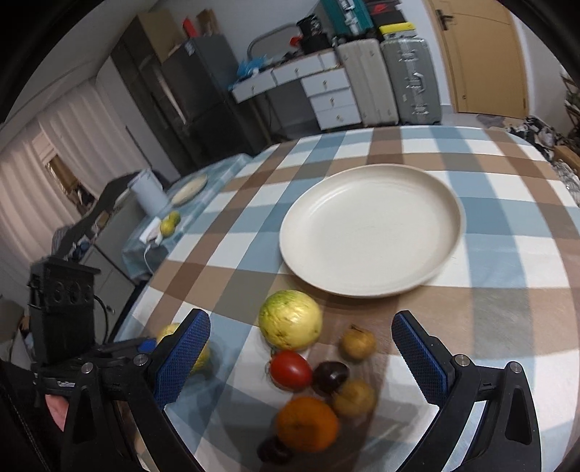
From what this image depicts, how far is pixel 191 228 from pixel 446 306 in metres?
0.442

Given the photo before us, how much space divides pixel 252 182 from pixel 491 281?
44.6cm

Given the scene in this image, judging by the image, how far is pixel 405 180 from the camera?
0.251 m

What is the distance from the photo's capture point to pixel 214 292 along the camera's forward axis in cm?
26.4

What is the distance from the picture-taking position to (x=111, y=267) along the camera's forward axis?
890 mm

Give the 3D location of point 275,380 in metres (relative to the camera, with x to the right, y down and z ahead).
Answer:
(-0.019, 0.097, 0.148)

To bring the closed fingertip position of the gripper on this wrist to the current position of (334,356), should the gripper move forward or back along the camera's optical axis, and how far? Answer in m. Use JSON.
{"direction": "forward", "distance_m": 0.033}

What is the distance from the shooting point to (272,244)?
0.931 feet

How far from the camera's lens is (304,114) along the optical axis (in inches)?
77.50

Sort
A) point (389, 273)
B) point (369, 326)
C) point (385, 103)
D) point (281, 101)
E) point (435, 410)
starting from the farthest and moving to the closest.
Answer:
point (281, 101), point (385, 103), point (389, 273), point (369, 326), point (435, 410)

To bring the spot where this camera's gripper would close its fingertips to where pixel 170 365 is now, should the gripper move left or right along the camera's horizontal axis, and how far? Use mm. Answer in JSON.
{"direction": "left", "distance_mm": 52}

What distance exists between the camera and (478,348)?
0.116 meters

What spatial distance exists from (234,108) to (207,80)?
1.332 feet

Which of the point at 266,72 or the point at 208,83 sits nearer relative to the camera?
the point at 266,72

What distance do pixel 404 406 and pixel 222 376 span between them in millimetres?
162

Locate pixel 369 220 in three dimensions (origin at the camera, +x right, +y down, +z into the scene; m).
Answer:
(0.078, -0.036, 0.244)

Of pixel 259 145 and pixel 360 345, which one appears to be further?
pixel 259 145

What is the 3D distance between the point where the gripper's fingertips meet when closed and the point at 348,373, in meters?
0.060

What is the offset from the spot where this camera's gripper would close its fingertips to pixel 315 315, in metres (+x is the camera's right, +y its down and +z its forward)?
(0.010, 0.010, 0.027)

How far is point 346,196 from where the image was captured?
28.2cm

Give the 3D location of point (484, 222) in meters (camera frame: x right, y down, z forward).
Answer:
(0.202, -0.032, 0.182)

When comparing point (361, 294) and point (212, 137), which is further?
point (212, 137)

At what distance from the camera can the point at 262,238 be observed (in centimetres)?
30.1

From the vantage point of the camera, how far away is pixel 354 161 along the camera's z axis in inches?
14.09

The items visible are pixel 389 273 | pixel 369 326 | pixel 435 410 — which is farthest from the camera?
pixel 389 273

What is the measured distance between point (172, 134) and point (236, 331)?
110.36 inches

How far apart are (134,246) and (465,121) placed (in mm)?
2436
